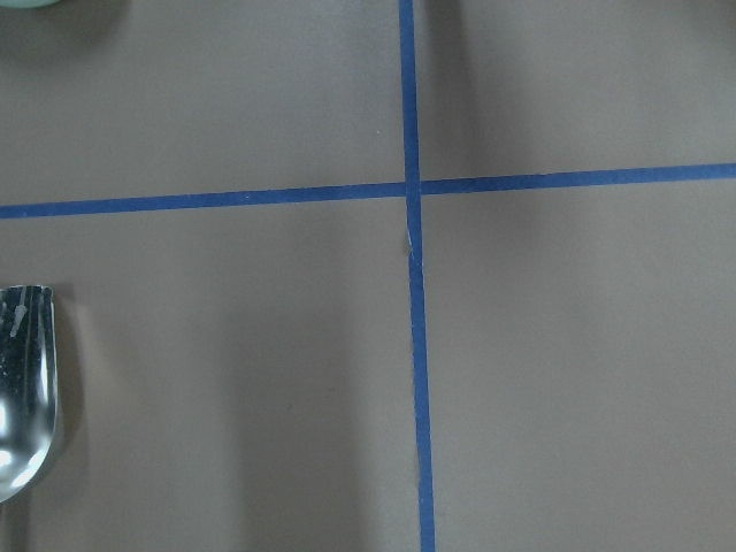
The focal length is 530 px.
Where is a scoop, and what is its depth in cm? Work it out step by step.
Location: (29, 396)
Endpoints: (29, 286), (29, 482)
Apparent size = 482 − 286 = 196 px
Physical size ≈ 13.6 cm
Distance from the camera = focal length × physical size ÷ apparent size = 530 × 13.6 ÷ 196 = 36.8 cm
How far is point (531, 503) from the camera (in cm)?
35.9
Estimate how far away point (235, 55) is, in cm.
38.6
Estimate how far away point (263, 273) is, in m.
0.379
